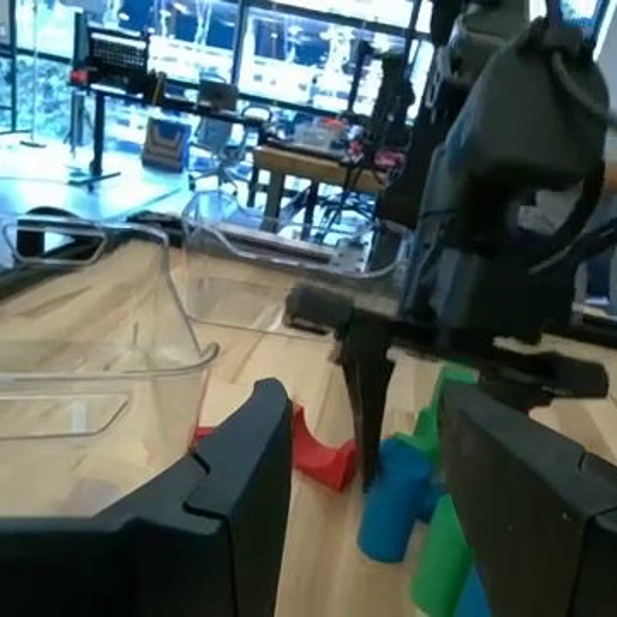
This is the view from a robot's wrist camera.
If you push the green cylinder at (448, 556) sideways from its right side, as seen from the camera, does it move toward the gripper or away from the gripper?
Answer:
Toward the gripper
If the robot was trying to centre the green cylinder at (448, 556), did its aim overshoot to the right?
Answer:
No
